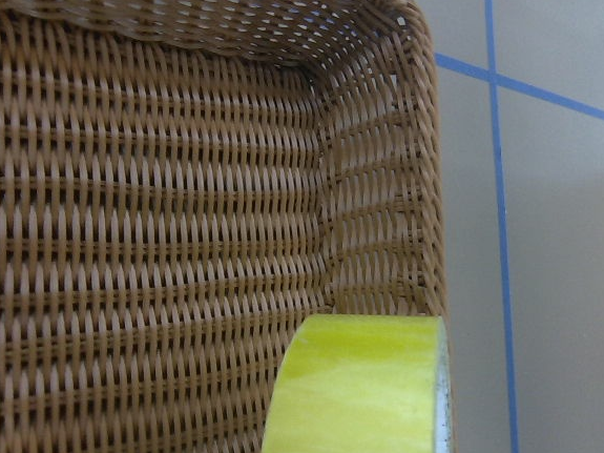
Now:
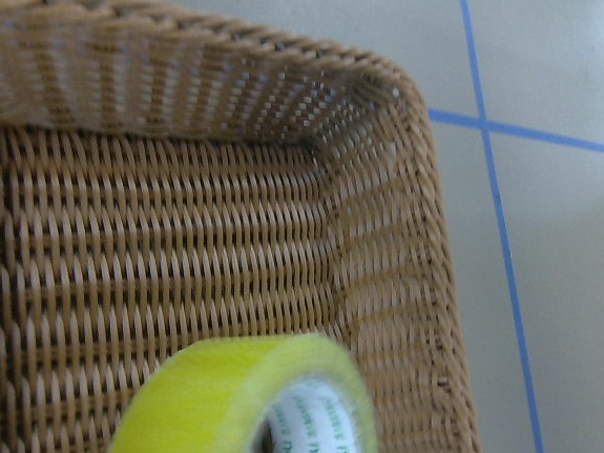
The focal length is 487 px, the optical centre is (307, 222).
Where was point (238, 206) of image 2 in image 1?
[228, 124]
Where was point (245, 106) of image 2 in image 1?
[241, 19]
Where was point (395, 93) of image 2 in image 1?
[400, 21]
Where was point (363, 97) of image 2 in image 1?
[367, 23]
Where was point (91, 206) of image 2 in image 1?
[73, 103]
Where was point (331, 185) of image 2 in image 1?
[326, 115]
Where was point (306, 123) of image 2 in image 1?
[305, 46]
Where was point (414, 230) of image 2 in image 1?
[407, 166]
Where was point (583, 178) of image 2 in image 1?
[589, 146]
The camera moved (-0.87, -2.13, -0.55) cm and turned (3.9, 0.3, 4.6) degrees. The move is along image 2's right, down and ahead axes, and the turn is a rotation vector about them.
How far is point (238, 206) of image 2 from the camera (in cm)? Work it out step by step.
Match in image 1: (228, 124)
Lens distortion: small
Corrected for the turn = (228, 124) rotated by (-3.9, -0.3, -4.6) degrees = (220, 165)
Parallax in y = 165 - 206 = -41 px
Pixels from centre = 165 - 222 = -57 px
Depth = (focal length * move down - pixels from centre * move ahead) / parallax = (487 * (-2.13) - (-57) * (-0.55)) / (-41) = (-1037.31 - 31.35) / (-41) = -1068.66 / (-41) = 26.1 cm
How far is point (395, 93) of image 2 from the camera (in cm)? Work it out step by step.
Match in image 1: (400, 21)
Lens distortion: small
Corrected for the turn = (400, 21) rotated by (-3.9, -0.3, -4.6) degrees = (380, 52)
Parallax in y = 52 - 93 = -41 px
Pixels from centre = 52 - 222 = -170 px
Depth = (focal length * move down - pixels from centre * move ahead) / parallax = (487 * (-2.13) - (-170) * (-0.55)) / (-41) = (-1037.31 - 93.5) / (-41) = -1130.81 / (-41) = 27.6 cm
